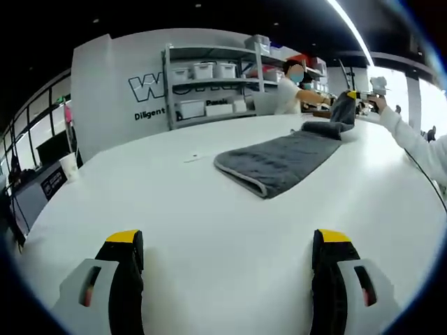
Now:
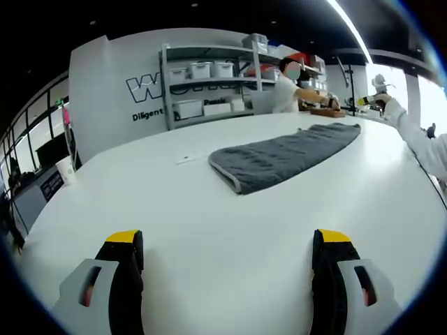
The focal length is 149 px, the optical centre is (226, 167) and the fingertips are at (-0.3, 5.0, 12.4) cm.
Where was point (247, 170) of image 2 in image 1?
[265, 172]
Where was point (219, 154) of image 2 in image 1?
[228, 156]
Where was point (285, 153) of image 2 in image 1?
[292, 153]
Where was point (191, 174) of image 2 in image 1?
[195, 174]
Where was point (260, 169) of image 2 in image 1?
[277, 171]
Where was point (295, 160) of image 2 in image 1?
[307, 161]
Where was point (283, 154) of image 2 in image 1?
[291, 155]
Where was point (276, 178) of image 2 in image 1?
[295, 179]
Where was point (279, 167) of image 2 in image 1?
[295, 168]
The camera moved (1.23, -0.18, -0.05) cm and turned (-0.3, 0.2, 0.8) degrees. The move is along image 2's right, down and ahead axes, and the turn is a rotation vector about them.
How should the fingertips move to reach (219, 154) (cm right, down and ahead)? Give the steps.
Same point in image 1: (228, 156)
Lens distortion: small
With the camera's turn undone = (228, 156) rotated by (0.3, -0.2, -0.8) degrees = (227, 155)
Shift in x = 227 - 219 = 8 px, too small to triangulate
Estimated depth: about 29.8 cm
Right of the camera = (x - centre x) * depth / focal length = (219 - 226) * 29.8 / 149 = -1.4 cm
Down from the camera = (y - centre y) * depth / focal length = (154 - 167) * 29.8 / 149 = -2.6 cm
From the fingertips = (right, down, depth) - fingertips = (-1.4, -2.6, 29.8) - (-0.3, 5.0, 12.4) = (-1.1, -7.6, 17.4) cm
Would closing now pinch that exact spot? no
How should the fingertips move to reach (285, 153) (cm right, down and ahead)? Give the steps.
Same point in image 1: (292, 153)
Lens distortion: small
With the camera's turn undone = (292, 153) rotated by (0.3, -0.2, -0.8) degrees = (291, 151)
Shift in x = 291 - 285 = 6 px, too small to triangulate
Estimated depth: about 27.7 cm
Right of the camera: about 11.7 cm
Down from the camera: about -2.8 cm
From the fingertips = (right, down, depth) - fingertips = (11.7, -2.8, 27.7) - (-0.3, 5.0, 12.4) = (12.0, -7.8, 15.3) cm
Would closing now pinch that exact spot? no
